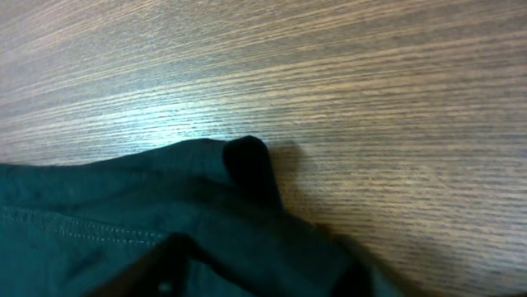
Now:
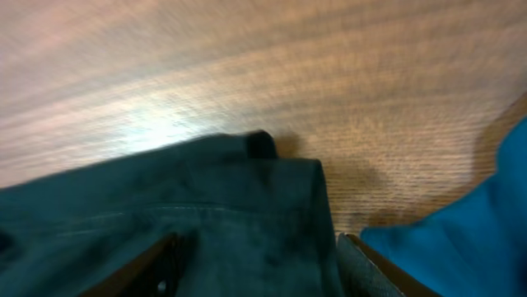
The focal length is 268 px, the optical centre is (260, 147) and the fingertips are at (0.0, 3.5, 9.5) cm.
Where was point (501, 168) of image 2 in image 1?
out of view
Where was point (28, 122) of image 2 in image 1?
[19, 127]
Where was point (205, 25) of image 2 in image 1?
[217, 28]
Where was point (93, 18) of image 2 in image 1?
[95, 15]
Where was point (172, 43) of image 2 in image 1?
[178, 48]
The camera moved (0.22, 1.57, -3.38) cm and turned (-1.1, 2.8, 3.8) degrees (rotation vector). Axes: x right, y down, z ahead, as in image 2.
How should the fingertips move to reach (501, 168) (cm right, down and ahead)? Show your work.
Match in image 1: out of view, so can't triangulate
Depth ≈ 10.6 cm
Right of the camera = (x - centre x) · depth / focal length = (501 - 260) · 10.6 / 268 = 9.5 cm
Down from the camera = (y - centre y) · depth / focal length = (168 - 147) · 10.6 / 268 = 0.8 cm
Offset = (right, down, depth) - fingertips = (9.5, 0.8, 10.6) - (0.0, 3.5, 9.5) = (9.5, -2.7, 1.1) cm
If I closed now, would that point be between the fingertips? no
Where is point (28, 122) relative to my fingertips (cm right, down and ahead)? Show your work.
Match in image 1: (19, 127)
Lens distortion: small
With the camera's turn undone = (19, 127) rotated by (1.1, -2.8, -3.8) degrees = (-7, 138)
Shift in x = -7 - 28 = -35 px
Pixels from centre = -7 - 260 = -267 px
Depth = (focal length · move right - pixels from centre · move ahead) / shift = (268 · 0.22 - (-267) · (-3.38)) / (-35) = (58.96 - 902.46) / (-35) = -843.5 / (-35) = 24.1 cm
Right of the camera ≈ -21.2 cm
Down from the camera ≈ -2.3 cm
Offset = (right, down, depth) - fingertips = (-21.2, -2.3, 24.1) - (0.0, 3.5, 9.5) = (-21.2, -5.8, 14.6) cm
If I closed now, would that point be between the fingertips? no
